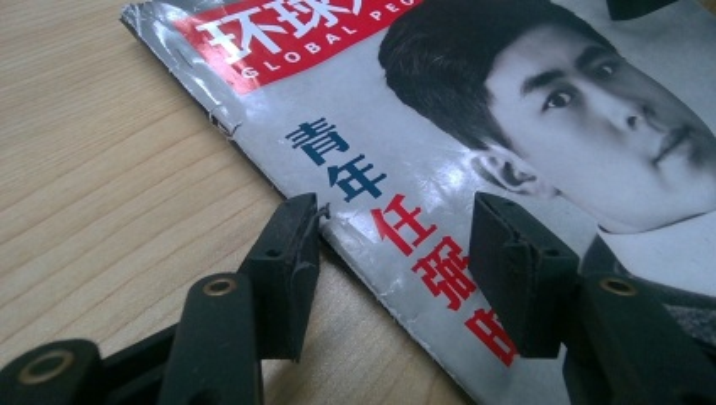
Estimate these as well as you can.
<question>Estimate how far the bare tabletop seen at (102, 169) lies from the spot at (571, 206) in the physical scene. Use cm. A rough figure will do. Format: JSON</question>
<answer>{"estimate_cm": 15}</answer>
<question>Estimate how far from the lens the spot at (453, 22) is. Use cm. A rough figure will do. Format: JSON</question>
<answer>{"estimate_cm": 17}</answer>
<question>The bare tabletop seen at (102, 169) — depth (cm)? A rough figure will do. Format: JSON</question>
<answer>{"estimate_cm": 12}</answer>
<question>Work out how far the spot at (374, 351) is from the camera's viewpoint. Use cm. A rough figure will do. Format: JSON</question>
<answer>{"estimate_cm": 10}</answer>
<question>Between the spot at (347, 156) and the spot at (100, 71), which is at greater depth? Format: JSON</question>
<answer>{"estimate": "spot at (100, 71)"}</answer>
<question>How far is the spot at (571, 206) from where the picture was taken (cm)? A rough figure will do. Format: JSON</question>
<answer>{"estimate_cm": 11}</answer>
